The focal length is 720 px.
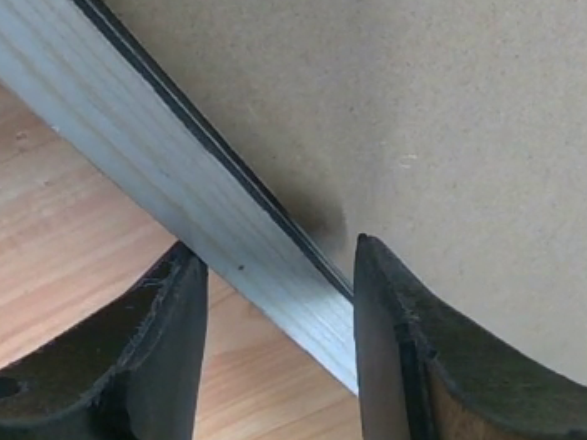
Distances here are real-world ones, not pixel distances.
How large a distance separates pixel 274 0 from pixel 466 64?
0.151 ft

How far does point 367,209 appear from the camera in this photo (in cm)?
17.1

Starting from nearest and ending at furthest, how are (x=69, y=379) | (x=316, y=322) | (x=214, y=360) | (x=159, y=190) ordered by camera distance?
(x=69, y=379), (x=159, y=190), (x=316, y=322), (x=214, y=360)

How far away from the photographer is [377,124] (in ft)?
0.513

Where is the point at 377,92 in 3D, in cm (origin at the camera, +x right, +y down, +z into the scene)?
(1.8, -2.7, 15.1)

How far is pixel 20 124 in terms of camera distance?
15.1 cm

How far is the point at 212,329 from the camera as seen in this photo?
0.206 m

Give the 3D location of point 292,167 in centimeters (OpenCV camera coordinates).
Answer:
(0.0, -1.2, 15.7)

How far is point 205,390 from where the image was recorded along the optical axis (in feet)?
0.724

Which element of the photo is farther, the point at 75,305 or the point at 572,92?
the point at 75,305

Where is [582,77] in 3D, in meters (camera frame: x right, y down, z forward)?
(0.066, -0.033, 0.163)

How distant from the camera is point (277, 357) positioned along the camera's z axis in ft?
0.727

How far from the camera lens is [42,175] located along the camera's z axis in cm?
16.0

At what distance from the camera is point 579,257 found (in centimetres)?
20.6

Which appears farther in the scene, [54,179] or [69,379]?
[54,179]

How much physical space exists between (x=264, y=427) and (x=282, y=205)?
105 millimetres

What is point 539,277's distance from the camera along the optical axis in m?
0.206

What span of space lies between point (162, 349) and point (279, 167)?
74 mm

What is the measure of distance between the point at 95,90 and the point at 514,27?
8.7 centimetres

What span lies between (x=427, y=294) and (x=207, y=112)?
0.194ft

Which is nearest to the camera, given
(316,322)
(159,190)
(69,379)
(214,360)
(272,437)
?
(69,379)

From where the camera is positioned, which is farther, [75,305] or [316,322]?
[75,305]
